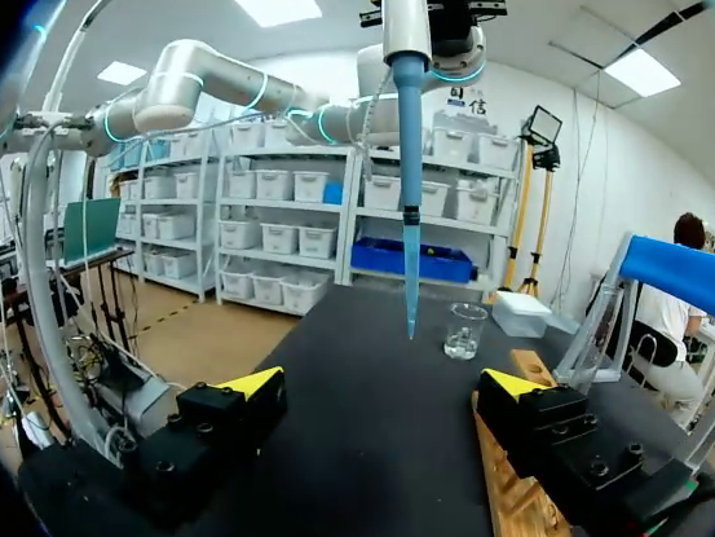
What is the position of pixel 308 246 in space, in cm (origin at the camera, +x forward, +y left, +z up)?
(208.9, 38.1, 17.1)

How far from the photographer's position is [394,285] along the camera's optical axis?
2.222 metres

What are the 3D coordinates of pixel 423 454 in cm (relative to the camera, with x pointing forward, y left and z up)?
(22.8, -6.4, -19.2)

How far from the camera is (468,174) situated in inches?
77.02

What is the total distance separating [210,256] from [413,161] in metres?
2.805

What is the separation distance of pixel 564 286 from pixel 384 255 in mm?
1863

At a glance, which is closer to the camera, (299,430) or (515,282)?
(299,430)

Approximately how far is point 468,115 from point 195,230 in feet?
9.931

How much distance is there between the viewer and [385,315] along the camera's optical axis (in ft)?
1.962

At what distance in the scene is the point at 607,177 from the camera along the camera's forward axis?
1.804 metres

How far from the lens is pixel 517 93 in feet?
6.134

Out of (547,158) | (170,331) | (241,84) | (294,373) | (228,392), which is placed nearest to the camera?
(228,392)

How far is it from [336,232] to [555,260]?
2.029m

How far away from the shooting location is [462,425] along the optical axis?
269 millimetres

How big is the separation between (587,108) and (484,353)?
3.082 meters

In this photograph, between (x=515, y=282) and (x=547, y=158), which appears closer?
(x=547, y=158)

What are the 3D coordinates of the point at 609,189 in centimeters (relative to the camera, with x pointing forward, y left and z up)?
(182.0, -256.4, 86.1)

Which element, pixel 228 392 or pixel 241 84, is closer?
pixel 228 392

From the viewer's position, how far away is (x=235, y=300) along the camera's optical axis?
7.374ft

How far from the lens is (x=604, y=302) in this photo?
132mm

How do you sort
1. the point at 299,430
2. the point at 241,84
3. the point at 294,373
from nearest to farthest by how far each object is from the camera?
the point at 299,430
the point at 294,373
the point at 241,84

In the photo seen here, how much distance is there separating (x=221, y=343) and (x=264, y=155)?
156.9 cm

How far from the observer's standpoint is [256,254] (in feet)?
7.095
